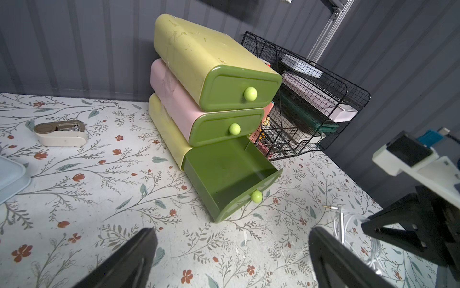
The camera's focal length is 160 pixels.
### From the spot where the gripper fingertips meet, where is the small stapler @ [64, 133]? I want three numbers in metres, along the camera axes x right, y up, z forward.
(-0.298, 0.067, 0.195)

